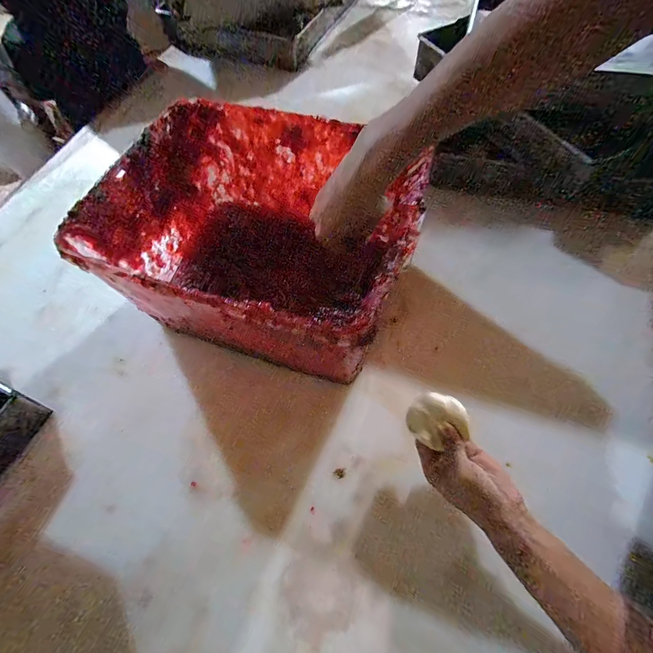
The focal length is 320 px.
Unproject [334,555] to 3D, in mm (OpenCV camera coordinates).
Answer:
(10, 262, 371)

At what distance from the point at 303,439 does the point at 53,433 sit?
340 millimetres

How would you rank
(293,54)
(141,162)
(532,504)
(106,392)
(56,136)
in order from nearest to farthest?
(532,504) < (141,162) < (106,392) < (293,54) < (56,136)

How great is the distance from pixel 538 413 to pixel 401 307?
23.5 cm

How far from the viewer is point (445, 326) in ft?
1.62

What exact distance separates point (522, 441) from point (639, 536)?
0.14 metres

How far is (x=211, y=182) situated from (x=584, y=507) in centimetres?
69.4

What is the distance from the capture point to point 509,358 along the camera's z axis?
473 mm

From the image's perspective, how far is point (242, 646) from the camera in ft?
1.16

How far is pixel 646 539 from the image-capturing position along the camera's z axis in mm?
350

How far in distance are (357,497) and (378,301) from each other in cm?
27.0

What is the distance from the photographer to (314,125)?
42.1cm

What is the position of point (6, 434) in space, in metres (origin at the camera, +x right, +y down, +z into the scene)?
(-0.408, 0.138, 0.412)

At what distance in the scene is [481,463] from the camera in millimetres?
358

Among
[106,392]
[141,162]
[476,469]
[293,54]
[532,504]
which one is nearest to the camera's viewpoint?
[476,469]

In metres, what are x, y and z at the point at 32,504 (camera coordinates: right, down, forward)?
(-0.357, 0.217, 0.393)

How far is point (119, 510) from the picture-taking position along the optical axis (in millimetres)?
413

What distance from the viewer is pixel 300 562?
371mm

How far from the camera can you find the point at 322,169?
47.2cm

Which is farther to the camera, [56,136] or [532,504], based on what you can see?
[56,136]

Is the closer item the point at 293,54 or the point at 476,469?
the point at 476,469

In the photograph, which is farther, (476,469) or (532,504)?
(532,504)

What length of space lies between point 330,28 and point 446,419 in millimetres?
988
